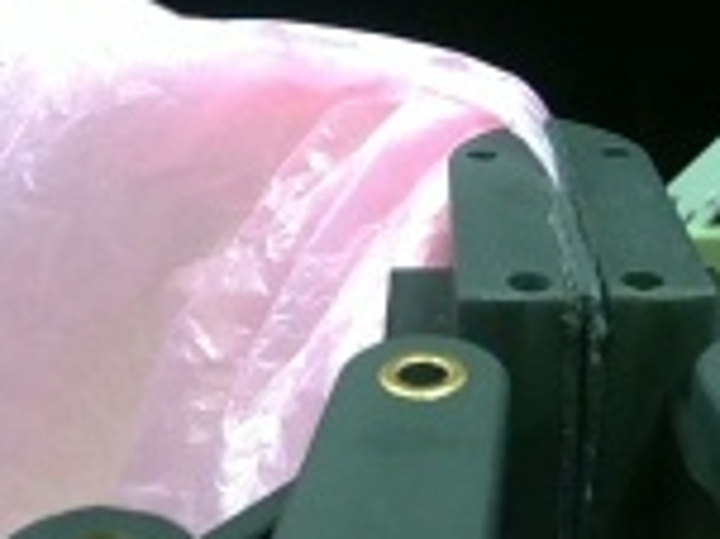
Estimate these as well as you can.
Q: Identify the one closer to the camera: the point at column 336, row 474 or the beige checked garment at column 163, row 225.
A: not in the image
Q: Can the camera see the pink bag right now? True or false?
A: true
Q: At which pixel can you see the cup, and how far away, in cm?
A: not in view
